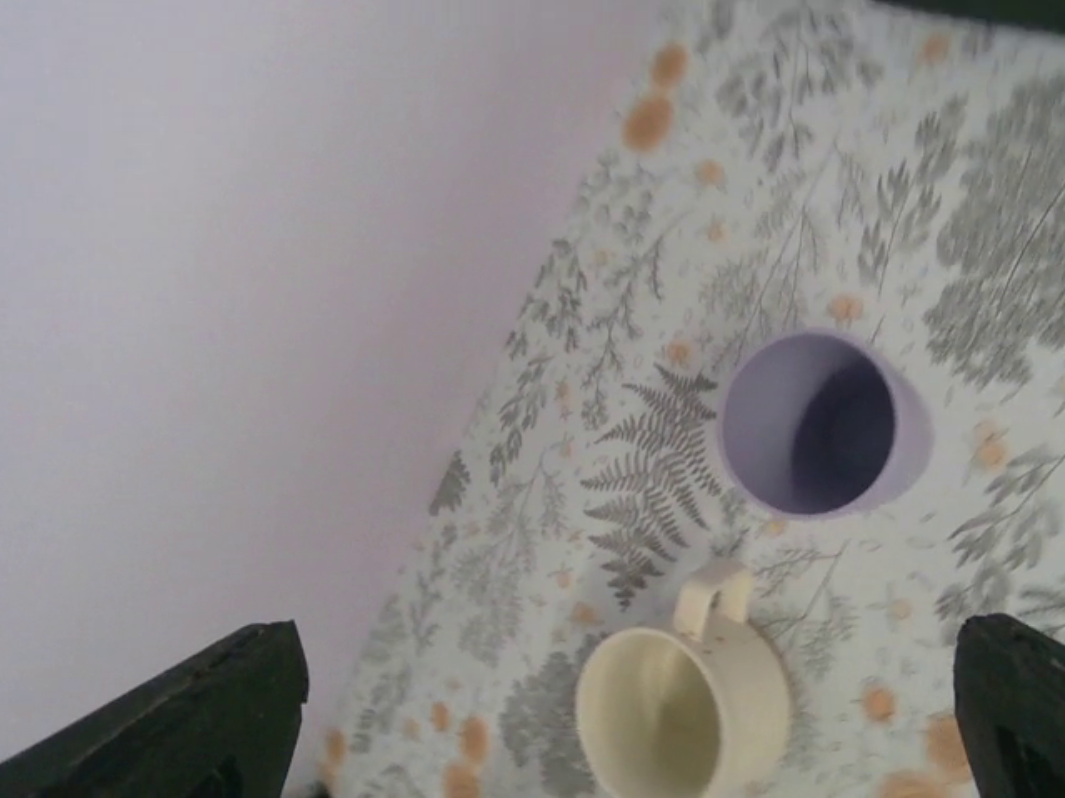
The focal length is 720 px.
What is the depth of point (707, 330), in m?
0.446
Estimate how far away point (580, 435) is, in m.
0.496
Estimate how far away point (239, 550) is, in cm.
47.7
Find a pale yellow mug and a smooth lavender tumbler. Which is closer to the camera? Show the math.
Pale yellow mug: at (684, 685), depth ≈ 42.2 cm
Smooth lavender tumbler: at (822, 427), depth ≈ 37.3 cm
Compare the depths: 37.3 < 42.2
Answer: smooth lavender tumbler
